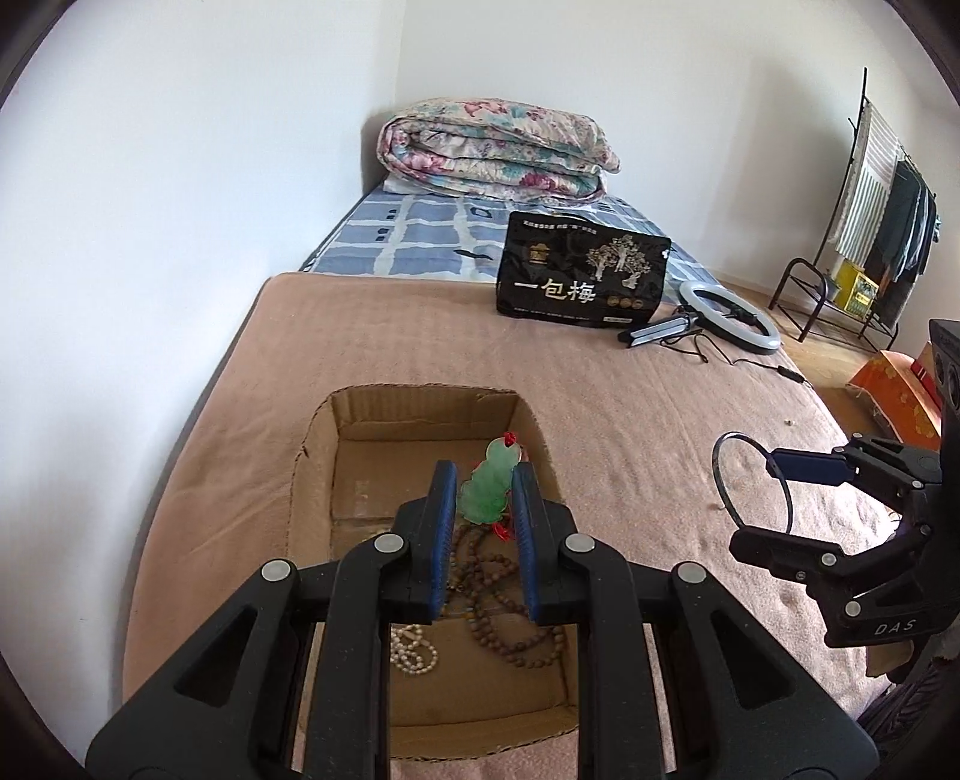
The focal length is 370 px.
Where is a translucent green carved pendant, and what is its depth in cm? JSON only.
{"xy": [489, 489], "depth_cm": 12.0}
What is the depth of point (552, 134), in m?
0.884
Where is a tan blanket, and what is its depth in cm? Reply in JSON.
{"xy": [600, 420], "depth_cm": 38.2}
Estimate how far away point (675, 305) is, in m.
0.631
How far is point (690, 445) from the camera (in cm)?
36.7
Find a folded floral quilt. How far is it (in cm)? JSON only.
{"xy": [492, 147], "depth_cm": 93.4}
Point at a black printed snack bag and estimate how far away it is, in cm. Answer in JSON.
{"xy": [582, 276], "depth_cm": 47.0}
